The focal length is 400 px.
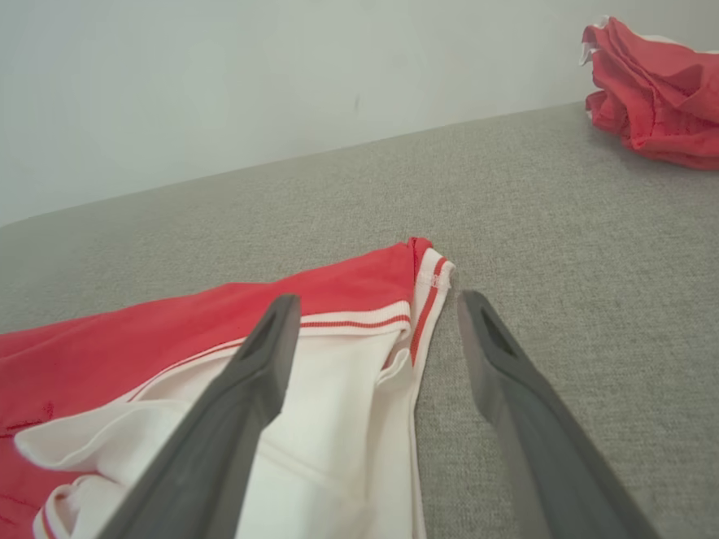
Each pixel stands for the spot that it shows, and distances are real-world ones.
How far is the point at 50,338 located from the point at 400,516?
21.4 centimetres

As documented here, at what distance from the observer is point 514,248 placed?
201 millimetres

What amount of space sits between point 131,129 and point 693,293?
70.3 centimetres

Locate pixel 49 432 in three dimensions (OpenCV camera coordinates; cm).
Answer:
(-12.9, 6.8, 16.7)

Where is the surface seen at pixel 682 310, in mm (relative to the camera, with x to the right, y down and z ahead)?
(130, 16, 148)

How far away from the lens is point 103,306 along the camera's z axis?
0.881 ft

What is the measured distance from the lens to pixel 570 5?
0.44m

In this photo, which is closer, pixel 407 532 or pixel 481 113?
pixel 407 532

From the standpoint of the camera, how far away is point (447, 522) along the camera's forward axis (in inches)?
4.69

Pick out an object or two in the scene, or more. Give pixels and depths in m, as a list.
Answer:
- garment (328,392): 0.149 m

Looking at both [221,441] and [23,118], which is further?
[23,118]

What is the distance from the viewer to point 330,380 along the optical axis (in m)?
0.15

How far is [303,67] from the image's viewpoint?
531 mm

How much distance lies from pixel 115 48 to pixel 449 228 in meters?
0.57

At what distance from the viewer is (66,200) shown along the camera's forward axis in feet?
2.34

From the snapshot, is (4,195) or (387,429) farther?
(4,195)

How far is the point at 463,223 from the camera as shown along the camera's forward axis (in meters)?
0.23

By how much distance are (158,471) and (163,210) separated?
0.37m
